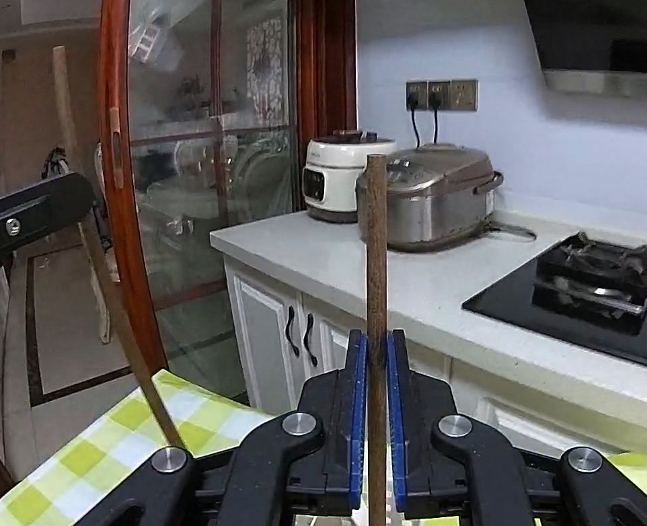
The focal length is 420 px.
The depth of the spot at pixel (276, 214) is 151.5 cm.
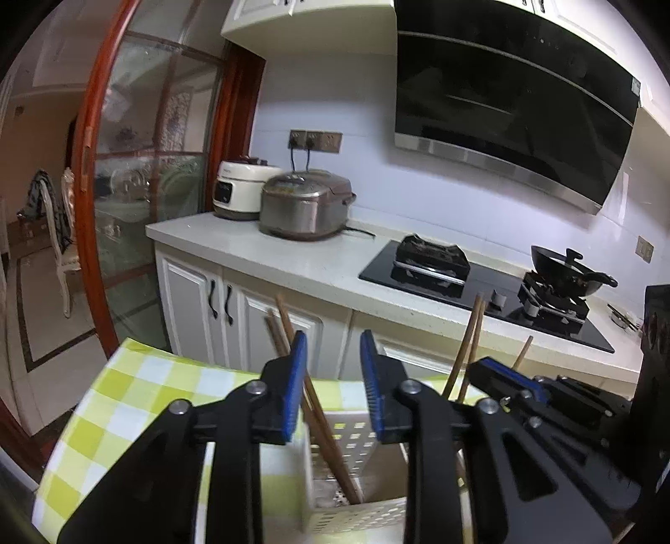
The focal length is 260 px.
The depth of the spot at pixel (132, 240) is 83.6 cm.
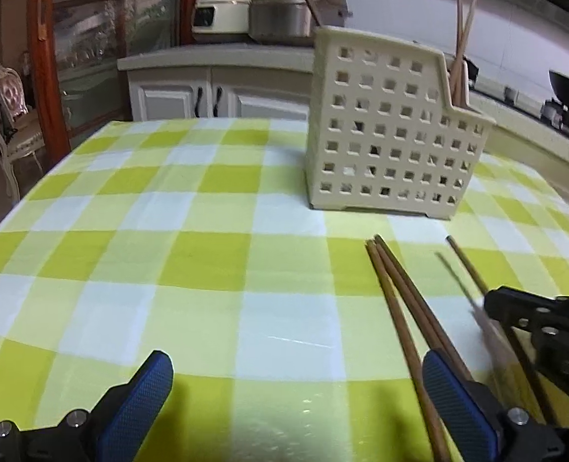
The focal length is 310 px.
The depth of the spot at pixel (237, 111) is 75.1 cm.
